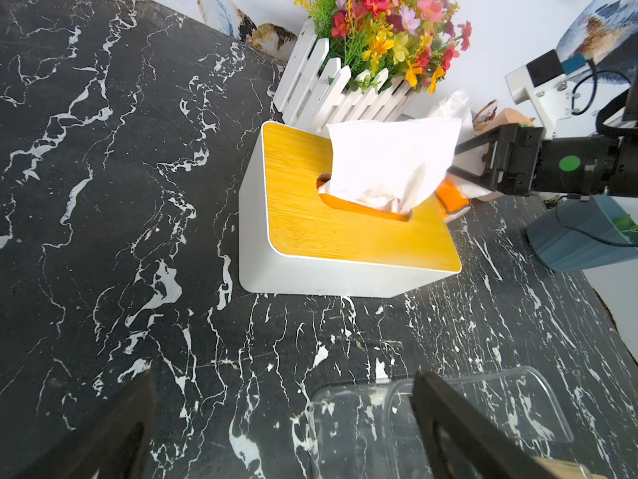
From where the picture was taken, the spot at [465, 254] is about 0.483 m away.
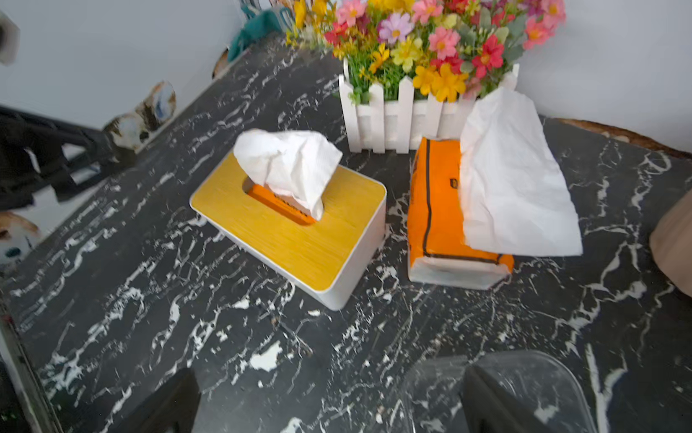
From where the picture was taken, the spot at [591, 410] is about 0.274 m away.
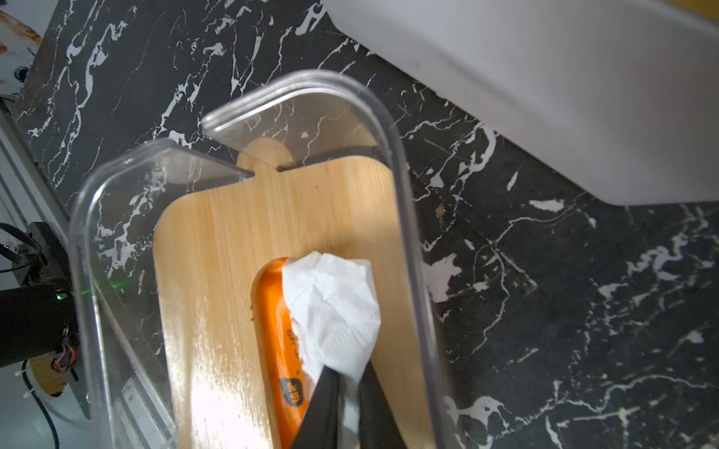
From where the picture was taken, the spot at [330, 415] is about 0.061 m away.
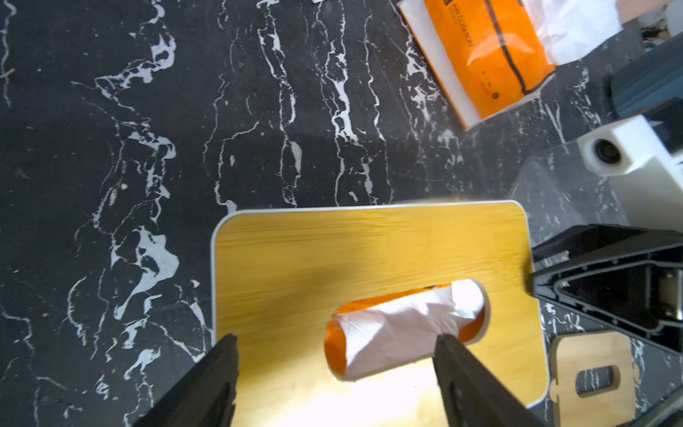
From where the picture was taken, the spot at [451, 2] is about 0.238 m away.
